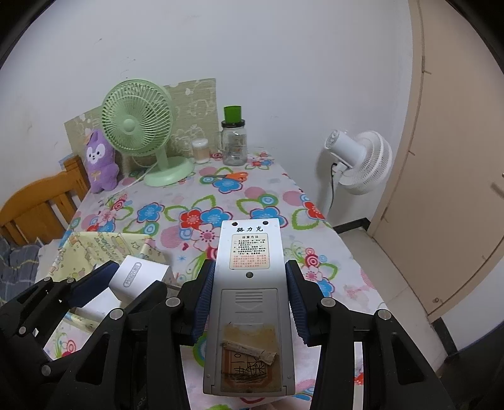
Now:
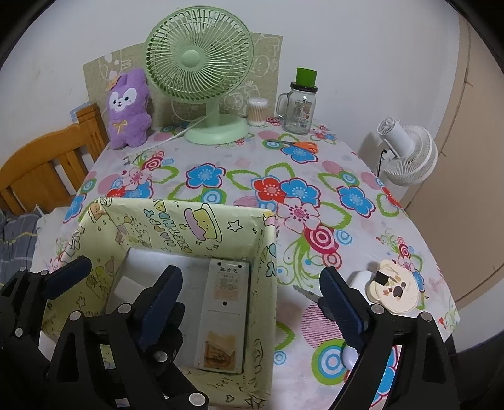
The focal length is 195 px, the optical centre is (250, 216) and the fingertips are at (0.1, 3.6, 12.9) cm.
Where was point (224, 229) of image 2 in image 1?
[131, 247]
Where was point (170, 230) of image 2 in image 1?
[109, 250]
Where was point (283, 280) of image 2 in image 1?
[181, 285]
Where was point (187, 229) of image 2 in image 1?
[116, 249]
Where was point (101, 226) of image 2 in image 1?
[76, 249]
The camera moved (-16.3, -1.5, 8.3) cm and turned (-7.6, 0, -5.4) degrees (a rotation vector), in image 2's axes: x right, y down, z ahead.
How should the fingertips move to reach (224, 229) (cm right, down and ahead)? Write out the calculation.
Same point in image 1: (131, 247)
Lens distortion: too large to triangulate
Estimated depth ≈ 17.9 cm
Right of the camera = (x - centre x) × depth / focal length = (224 - 250) × 17.9 / 195 = -2.4 cm
Down from the camera = (y - centre y) × depth / focal length = (229 - 216) × 17.9 / 195 = 1.2 cm
From the fingertips = (right, down, depth) - fingertips = (-2.4, 1.2, 17.9) - (0.1, 3.6, 12.9) = (-2.5, -2.4, 5.0) cm
Between the fingers? no
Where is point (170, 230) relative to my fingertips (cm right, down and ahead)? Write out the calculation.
Same point in image 1: (109, 250)
Lens distortion: too large to triangulate
Estimated depth ≈ 18.8 cm
Right of the camera ≈ -8.2 cm
Down from the camera ≈ 1.5 cm
From the fingertips = (right, down, depth) - fingertips = (-8.2, 1.5, 18.8) - (0.1, 3.6, 12.9) = (-8.3, -2.1, 5.9) cm
Between the fingers? no
